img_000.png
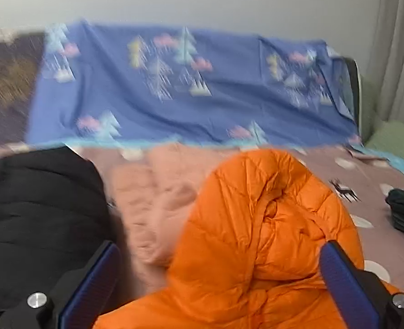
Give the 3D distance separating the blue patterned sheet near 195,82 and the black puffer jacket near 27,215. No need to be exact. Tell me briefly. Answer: Straight line: 941 millimetres.
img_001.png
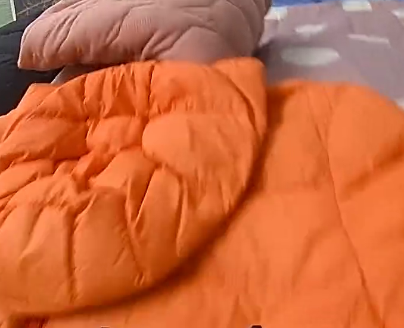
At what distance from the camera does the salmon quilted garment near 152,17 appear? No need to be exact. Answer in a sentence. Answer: The salmon quilted garment near 152,17 sits about 288 millimetres away.
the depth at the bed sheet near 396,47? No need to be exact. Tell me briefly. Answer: 425 millimetres from the camera.
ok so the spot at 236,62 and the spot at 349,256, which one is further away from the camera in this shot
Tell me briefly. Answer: Farther: the spot at 236,62
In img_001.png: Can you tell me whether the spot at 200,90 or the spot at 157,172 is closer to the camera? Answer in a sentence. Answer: The spot at 157,172 is in front.
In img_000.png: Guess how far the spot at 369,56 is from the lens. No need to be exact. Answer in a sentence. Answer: I'd say 1445 millimetres.
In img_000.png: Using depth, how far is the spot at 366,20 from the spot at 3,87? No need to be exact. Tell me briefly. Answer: 1992 millimetres
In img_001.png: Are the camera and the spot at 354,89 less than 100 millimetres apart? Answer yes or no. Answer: no
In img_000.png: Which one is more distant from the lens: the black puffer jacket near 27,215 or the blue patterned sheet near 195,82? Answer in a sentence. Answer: That's the blue patterned sheet.
